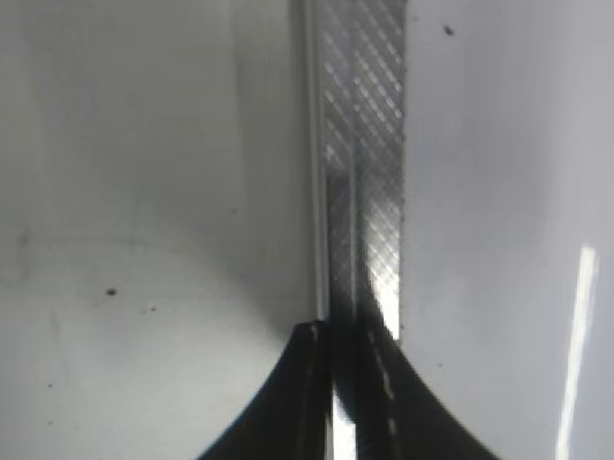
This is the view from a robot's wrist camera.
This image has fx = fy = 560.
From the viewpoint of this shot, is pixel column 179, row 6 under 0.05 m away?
Nope.
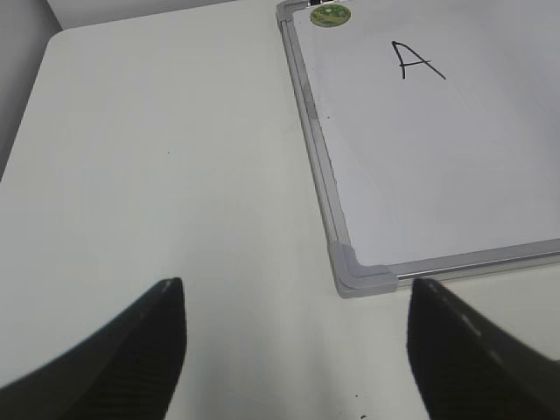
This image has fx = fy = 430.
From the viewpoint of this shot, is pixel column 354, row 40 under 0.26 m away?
Nope.
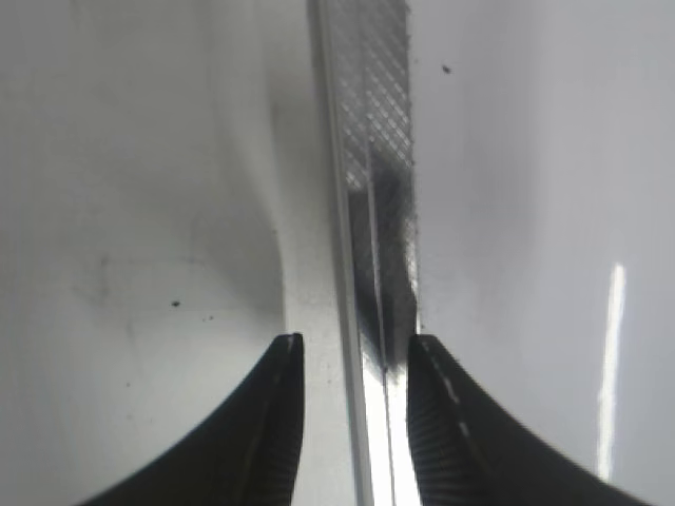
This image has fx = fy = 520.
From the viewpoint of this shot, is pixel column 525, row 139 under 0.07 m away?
Nope.
